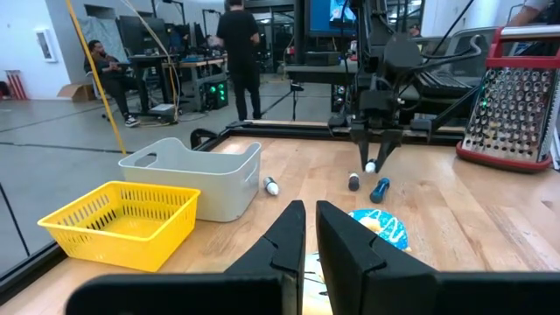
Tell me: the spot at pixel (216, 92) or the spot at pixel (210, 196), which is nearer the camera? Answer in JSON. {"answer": "spot at pixel (210, 196)"}
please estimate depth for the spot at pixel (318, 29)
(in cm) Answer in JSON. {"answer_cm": 112.3}
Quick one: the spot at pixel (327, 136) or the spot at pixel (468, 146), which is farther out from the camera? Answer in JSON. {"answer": "spot at pixel (327, 136)"}
